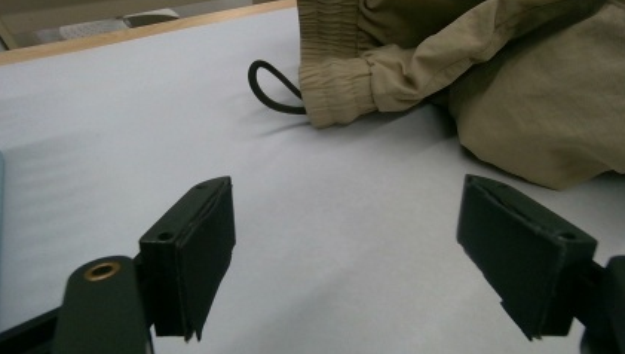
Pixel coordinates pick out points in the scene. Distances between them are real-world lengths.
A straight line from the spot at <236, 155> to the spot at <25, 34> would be 136.7 centimetres long.
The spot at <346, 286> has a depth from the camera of 15.4 centimetres.
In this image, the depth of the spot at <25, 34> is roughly 109.9 centimetres.
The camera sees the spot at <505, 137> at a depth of 19.4 centimetres.
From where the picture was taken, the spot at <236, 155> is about 21.7 centimetres away.
